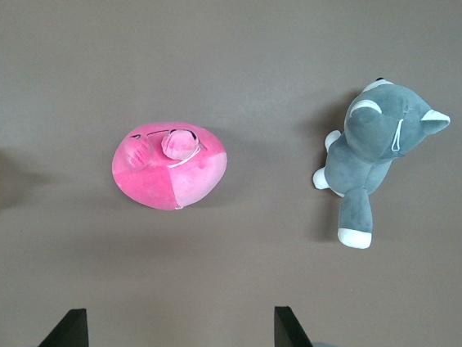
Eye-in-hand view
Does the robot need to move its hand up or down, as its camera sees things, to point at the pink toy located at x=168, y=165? Up
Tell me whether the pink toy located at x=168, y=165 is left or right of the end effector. Left
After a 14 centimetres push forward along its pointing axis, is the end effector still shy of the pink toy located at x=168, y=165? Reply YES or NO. YES
